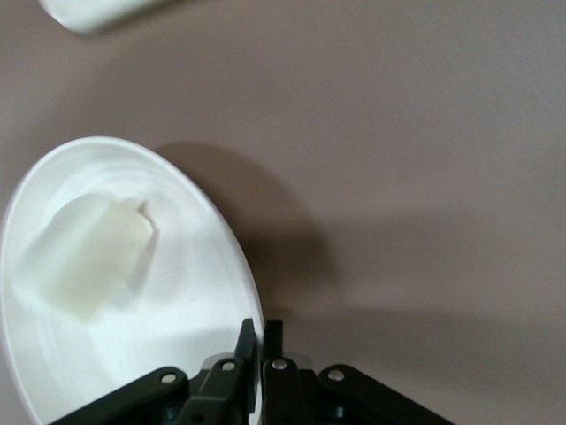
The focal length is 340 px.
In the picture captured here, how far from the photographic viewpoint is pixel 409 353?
6.32 inches

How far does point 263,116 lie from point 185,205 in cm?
6.4

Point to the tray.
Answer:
[97,11]

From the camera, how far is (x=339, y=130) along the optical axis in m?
0.160

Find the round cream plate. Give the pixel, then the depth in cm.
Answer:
(199, 292), 19.0 cm

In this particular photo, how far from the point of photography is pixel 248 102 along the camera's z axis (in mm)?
176

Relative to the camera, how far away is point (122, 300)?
206 millimetres

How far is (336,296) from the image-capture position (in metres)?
0.170

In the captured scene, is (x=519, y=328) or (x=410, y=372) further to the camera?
(x=410, y=372)

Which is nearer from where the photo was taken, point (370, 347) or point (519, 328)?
point (519, 328)

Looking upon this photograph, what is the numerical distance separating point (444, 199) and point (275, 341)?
0.303ft

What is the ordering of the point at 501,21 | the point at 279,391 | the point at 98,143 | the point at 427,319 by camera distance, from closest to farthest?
the point at 279,391, the point at 501,21, the point at 427,319, the point at 98,143

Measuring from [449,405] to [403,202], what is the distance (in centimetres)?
9.6

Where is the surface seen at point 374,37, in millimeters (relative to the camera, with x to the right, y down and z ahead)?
(39, -77, 149)

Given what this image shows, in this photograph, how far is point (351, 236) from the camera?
0.537ft

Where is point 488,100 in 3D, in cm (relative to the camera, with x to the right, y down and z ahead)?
(8.1, -4.5, 13.4)

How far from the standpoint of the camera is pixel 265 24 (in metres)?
0.169

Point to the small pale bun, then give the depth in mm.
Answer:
(84, 257), 185 mm

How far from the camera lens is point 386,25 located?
14.6 cm

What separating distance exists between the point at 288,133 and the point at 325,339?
106 millimetres
